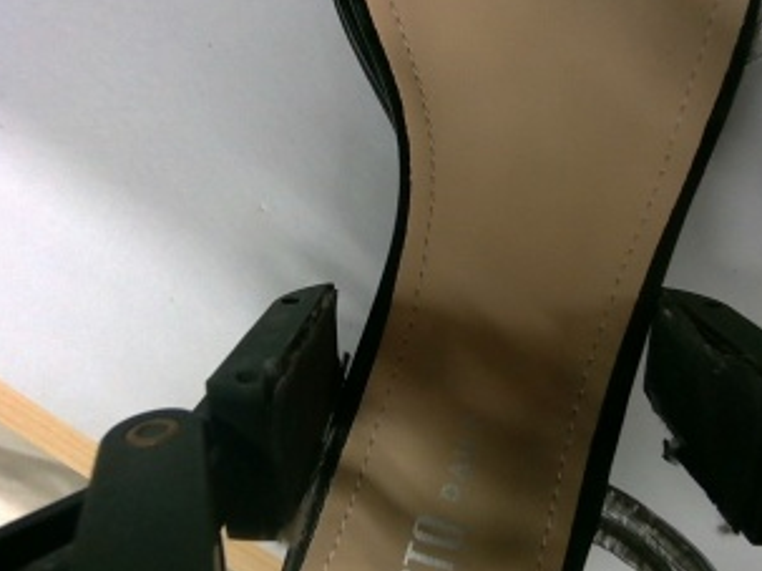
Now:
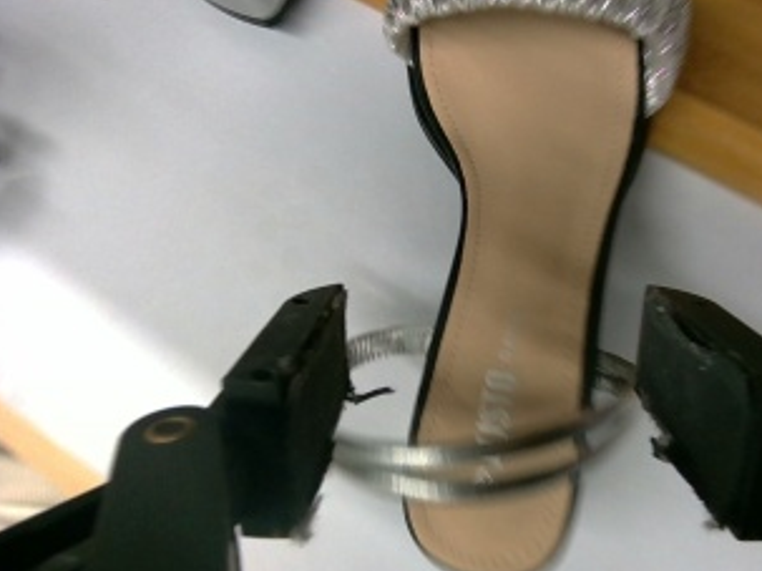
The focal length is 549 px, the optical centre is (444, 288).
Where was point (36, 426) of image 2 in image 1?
out of view
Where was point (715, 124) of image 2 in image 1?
out of view
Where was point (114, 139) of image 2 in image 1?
out of view
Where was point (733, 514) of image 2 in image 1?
on the gripper
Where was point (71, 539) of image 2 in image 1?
on the gripper
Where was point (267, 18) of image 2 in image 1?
out of view
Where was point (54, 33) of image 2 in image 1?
out of view
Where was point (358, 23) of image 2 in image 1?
out of view
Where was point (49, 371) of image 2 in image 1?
out of view
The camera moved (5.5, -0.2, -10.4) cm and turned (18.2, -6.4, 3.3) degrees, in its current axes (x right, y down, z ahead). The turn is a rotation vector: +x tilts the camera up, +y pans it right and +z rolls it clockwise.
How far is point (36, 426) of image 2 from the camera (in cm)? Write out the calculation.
Same point in image 1: out of view, so can't triangulate
Estimated depth ≈ 26.1 cm
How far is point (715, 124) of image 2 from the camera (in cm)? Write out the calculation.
Same point in image 1: out of view, so can't triangulate
Estimated depth ≈ 19.4 cm
